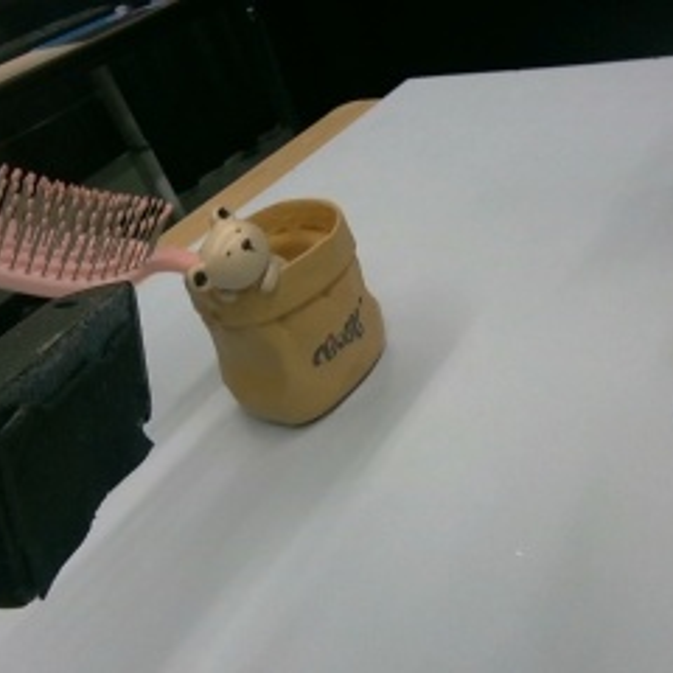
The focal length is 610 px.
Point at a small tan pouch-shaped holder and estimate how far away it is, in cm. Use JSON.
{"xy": [298, 332], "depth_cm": 26.0}
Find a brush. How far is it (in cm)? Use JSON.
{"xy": [21, 231], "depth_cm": 21.2}
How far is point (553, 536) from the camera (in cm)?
21.0
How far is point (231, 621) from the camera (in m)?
0.220
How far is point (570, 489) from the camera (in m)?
0.222
